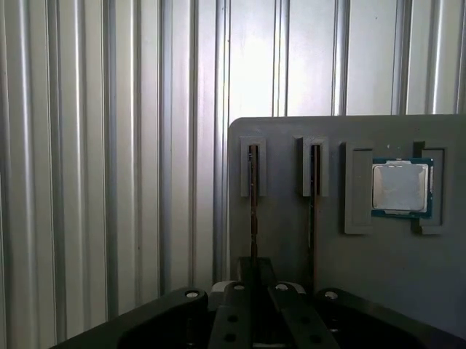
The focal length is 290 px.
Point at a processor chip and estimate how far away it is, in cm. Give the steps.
Location: (402, 181)
Edges: (402, 159), (402, 217)
Span in pixels = 217 − 159 = 58 px
Real span ≈ 3.6 cm
Depth = focal length × real span / span in pixels = 290 × 3.6 / 58 = 18.0 cm
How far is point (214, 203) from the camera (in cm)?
19.9
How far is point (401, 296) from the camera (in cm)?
19.1
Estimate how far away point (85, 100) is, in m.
0.200
